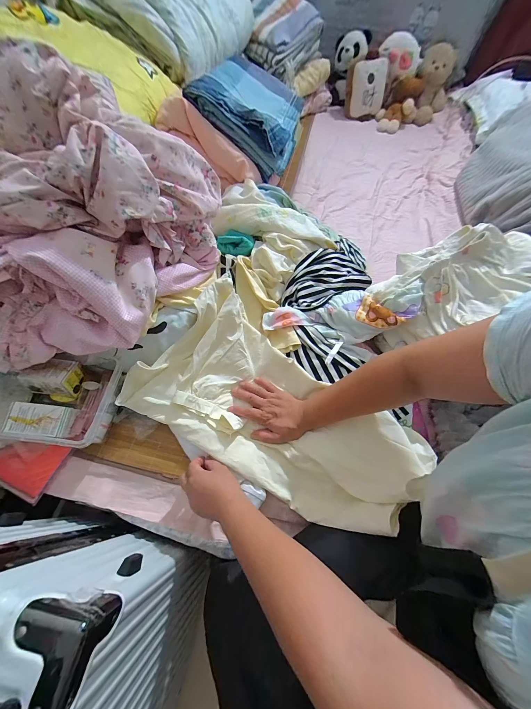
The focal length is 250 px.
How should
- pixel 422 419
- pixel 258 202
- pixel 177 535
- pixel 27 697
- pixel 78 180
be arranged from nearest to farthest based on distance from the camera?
pixel 27 697 → pixel 78 180 → pixel 177 535 → pixel 422 419 → pixel 258 202

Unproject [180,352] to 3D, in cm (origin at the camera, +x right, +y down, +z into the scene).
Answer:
(-16.6, -0.4, 48.1)

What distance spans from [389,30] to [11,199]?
1534mm

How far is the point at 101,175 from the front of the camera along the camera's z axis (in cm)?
32.4

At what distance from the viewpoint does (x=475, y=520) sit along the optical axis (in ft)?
0.73

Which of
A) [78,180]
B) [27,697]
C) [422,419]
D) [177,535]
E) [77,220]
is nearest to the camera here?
[27,697]

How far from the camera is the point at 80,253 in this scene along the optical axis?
0.35 meters

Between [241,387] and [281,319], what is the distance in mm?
169

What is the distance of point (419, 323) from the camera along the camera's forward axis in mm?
448

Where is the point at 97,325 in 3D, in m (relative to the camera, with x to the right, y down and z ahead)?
(-0.264, -0.045, 0.389)

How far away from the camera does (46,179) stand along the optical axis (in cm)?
32.6

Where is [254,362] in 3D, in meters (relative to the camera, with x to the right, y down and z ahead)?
(-0.024, 0.017, 0.529)

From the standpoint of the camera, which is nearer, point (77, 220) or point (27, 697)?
point (27, 697)

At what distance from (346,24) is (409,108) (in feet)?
1.38

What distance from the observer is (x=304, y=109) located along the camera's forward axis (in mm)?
1065

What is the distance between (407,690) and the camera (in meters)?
0.16

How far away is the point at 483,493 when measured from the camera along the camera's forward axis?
219 millimetres

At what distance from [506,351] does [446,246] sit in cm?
40.3

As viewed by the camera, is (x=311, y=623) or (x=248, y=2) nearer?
(x=311, y=623)

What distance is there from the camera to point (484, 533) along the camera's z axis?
213 mm

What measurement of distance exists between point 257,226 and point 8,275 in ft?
1.56

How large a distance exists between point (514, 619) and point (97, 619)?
303mm

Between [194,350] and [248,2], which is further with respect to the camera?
[248,2]
